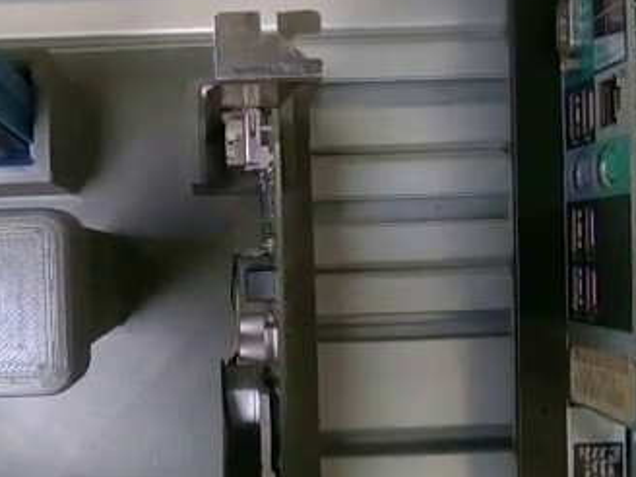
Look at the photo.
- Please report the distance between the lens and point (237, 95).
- 0.155 m.
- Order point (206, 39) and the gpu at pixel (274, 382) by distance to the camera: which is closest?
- The gpu at pixel (274, 382).
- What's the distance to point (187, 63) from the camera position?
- 0.252 m.
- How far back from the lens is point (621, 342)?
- 0.220 m.
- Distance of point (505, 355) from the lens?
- 0.269 m.
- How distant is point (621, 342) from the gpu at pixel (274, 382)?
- 0.099 m.
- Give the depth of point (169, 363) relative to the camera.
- 0.249 m.
